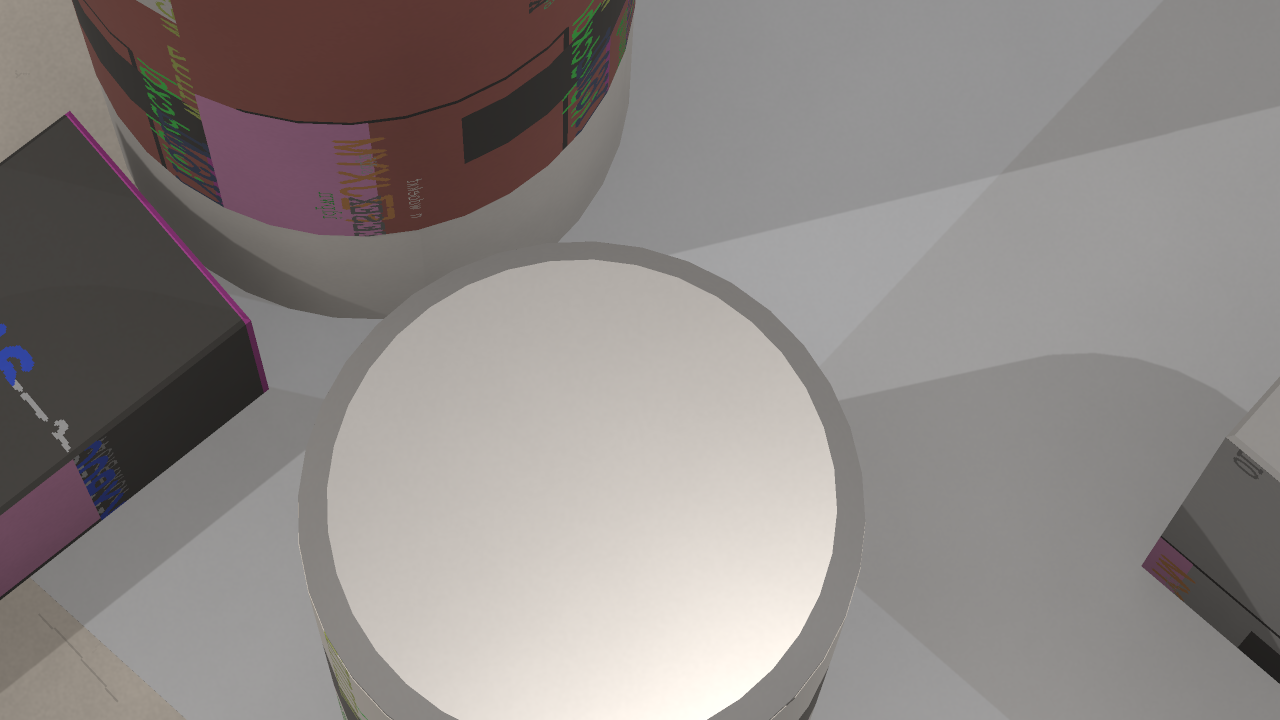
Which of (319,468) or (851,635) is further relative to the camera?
(851,635)

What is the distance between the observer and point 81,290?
52.3 cm

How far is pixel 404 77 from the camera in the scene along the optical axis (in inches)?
18.38

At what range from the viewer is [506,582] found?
1.427 feet

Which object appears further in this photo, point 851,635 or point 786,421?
point 851,635

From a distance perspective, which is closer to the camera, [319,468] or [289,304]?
[319,468]

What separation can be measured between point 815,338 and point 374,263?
7.7cm

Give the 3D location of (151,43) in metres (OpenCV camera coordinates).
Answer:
(-0.068, -0.044, 0.472)

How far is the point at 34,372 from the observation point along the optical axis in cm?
51.9

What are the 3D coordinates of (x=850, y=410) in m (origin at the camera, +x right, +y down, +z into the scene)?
(0.035, 0.008, 0.559)

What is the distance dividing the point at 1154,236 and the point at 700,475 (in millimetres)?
156

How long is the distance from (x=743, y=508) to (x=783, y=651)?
0.020m

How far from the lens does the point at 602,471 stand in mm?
440

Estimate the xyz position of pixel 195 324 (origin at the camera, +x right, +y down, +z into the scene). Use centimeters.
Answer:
(-6.8, -0.5, 52.2)

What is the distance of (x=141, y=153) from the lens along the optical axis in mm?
534

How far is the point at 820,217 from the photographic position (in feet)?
1.867

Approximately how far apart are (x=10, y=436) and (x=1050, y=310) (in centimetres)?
17.2

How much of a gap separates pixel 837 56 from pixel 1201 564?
111 mm

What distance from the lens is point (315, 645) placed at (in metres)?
0.544

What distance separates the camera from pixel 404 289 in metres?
0.549

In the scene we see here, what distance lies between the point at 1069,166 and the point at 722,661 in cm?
16.9
